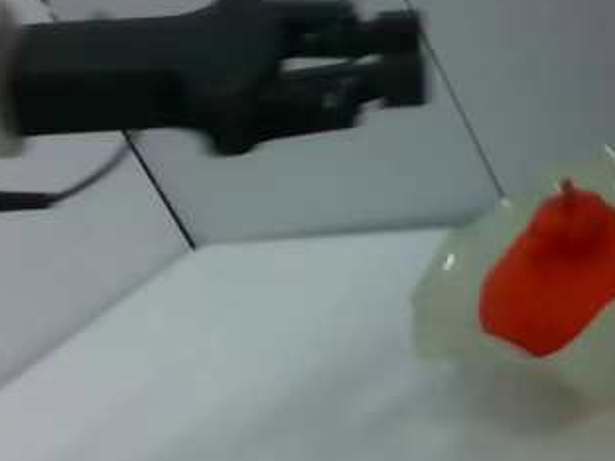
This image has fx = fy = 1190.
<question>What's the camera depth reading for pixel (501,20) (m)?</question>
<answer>Pixel (501,20) is at a depth of 0.683m.</answer>
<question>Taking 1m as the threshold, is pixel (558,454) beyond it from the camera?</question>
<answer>No.</answer>
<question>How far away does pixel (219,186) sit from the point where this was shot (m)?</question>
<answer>The camera's distance to pixel (219,186) comes out to 1.021m.</answer>
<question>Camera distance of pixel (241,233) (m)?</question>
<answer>From the look of it, pixel (241,233) is 1.041m from the camera.</answer>
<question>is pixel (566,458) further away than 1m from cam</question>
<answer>No.</answer>
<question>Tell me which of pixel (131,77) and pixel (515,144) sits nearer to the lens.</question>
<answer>When pixel (131,77) and pixel (515,144) are compared by distance to the camera, the closer is pixel (131,77).</answer>
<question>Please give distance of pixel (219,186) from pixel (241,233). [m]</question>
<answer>As the crow flies, pixel (219,186) to pixel (241,233) is 0.048m.</answer>
